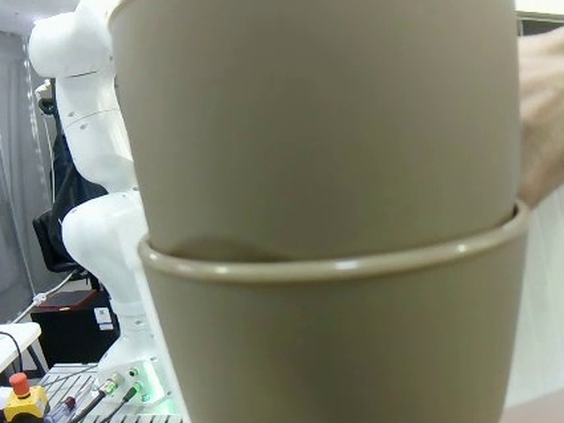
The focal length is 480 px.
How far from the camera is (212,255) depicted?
0.064m

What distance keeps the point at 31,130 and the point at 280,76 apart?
5.244 m

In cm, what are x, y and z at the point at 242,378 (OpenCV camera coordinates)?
(-0.6, 2.5, 6.7)

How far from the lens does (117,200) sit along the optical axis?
76.1 centimetres

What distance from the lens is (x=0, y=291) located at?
12.118 ft

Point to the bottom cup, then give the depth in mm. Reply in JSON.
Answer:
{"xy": [329, 381], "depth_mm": 63}

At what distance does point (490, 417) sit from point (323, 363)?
0.039m

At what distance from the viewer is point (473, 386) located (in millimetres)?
68

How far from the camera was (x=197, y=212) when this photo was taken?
2.51 inches

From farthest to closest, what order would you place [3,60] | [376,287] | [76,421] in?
[3,60], [76,421], [376,287]

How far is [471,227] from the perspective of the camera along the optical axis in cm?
6.2

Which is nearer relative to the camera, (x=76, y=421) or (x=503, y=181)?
(x=503, y=181)

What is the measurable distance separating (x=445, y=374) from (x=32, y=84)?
5369 mm

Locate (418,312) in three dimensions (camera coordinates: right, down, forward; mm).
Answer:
(18, 13, 60)

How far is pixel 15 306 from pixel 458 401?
184.71 inches

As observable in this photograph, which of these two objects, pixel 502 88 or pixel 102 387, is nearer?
pixel 502 88

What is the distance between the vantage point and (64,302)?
89.47 inches

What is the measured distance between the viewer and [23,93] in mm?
4301
